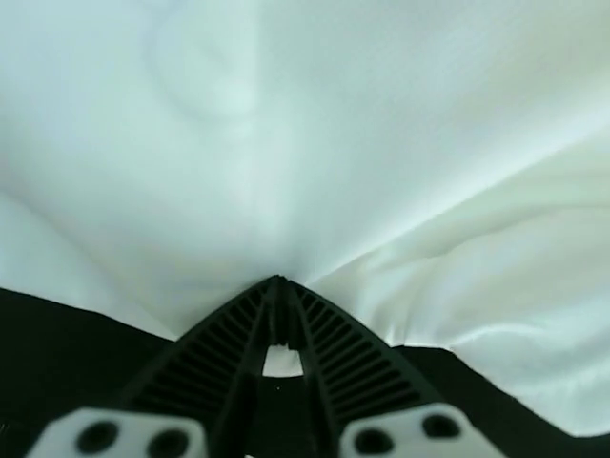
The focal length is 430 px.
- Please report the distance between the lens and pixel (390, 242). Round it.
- approximately 14 centimeters
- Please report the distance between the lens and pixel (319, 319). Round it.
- approximately 11 centimeters
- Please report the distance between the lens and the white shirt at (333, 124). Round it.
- approximately 12 centimeters
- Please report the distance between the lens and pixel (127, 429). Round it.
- approximately 7 centimeters
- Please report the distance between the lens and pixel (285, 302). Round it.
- approximately 12 centimeters
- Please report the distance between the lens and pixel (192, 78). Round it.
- approximately 11 centimeters
